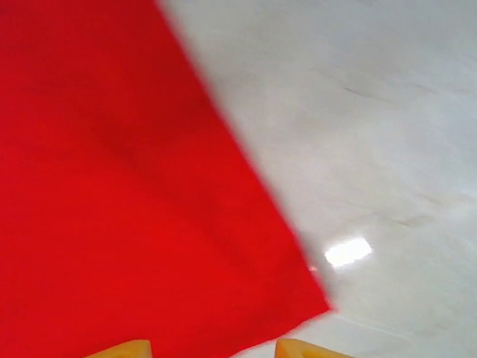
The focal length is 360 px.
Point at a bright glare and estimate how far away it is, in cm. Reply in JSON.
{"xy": [344, 253], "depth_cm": 16.3}
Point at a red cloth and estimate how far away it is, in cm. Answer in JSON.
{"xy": [96, 215], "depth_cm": 16.1}
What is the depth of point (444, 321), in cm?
17.0
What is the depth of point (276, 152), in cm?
15.1
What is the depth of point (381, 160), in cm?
14.9
